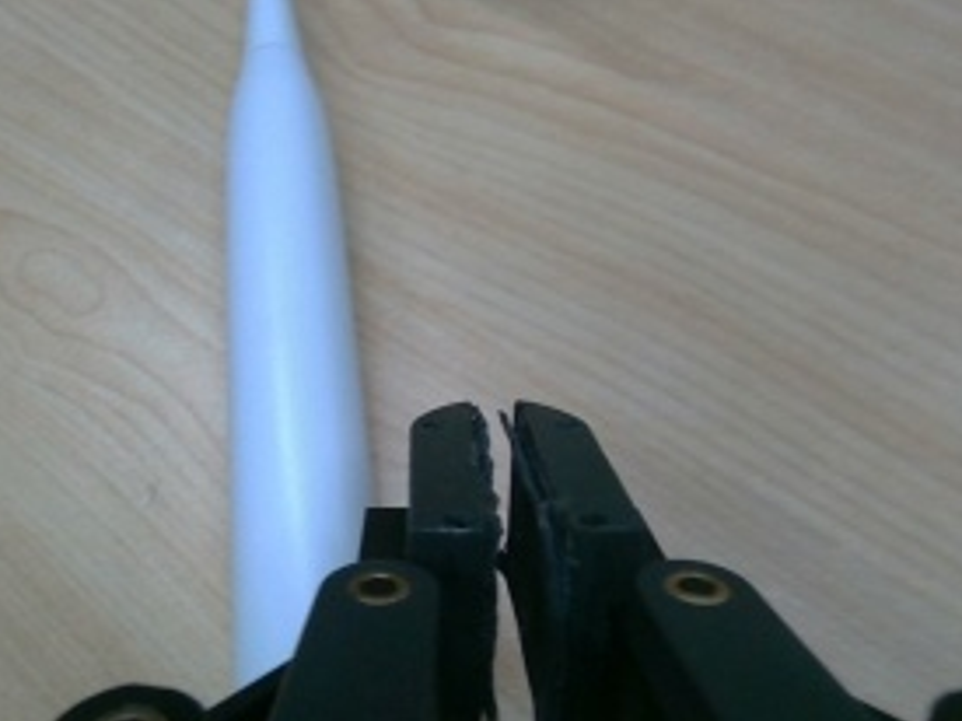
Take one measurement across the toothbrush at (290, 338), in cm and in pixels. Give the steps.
True size ≈ 2.4 cm
Opposite edges: (232, 339), (351, 337)
Size in pixels = √((351 - 232)² + (339 - 337)²) = 119 px
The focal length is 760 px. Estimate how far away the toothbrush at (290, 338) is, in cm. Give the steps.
Distance = focal length · true size / size in pixels = 760 · 2.4 / 119 = 15.3 cm
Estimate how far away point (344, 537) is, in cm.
13.4
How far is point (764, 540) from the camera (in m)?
0.14
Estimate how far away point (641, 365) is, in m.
0.16
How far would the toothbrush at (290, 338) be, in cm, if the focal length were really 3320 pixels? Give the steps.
Distance = focal length · true size / size in pixels = 3320 · 2.4 / 119 = 67.0 cm
